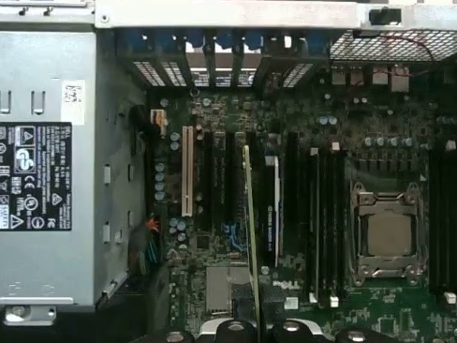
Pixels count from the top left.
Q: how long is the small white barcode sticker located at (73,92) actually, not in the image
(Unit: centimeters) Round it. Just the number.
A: 3
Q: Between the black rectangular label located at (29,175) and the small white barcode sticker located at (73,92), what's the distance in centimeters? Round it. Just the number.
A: 6
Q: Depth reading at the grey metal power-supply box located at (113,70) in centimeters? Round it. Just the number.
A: 26
